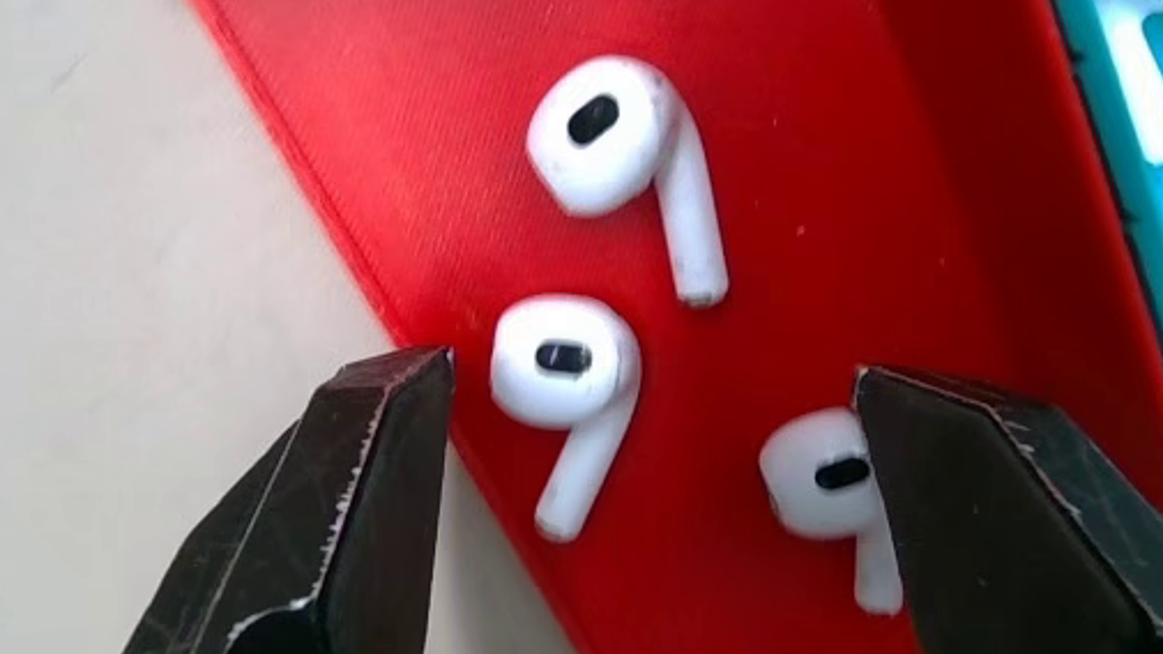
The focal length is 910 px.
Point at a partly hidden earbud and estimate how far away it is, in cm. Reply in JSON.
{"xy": [565, 353], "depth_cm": 10.3}
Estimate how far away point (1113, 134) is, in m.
0.081
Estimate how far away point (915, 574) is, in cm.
9.1
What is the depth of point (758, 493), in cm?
11.6
